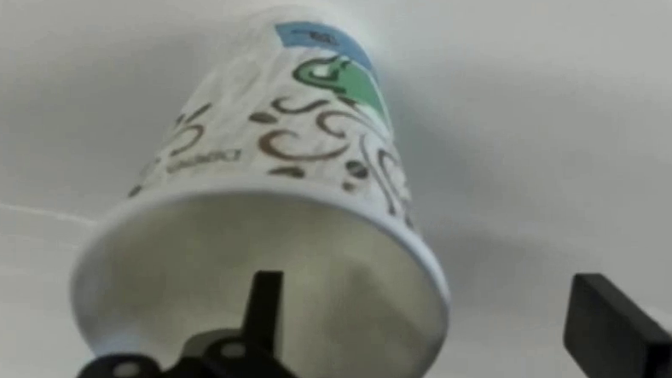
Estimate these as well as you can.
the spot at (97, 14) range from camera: 0.208 meters.
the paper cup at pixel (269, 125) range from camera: 0.138 meters.
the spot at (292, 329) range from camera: 0.166 meters.
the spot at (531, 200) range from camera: 0.254 meters.
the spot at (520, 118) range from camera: 0.229 meters.
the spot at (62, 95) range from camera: 0.228 meters.
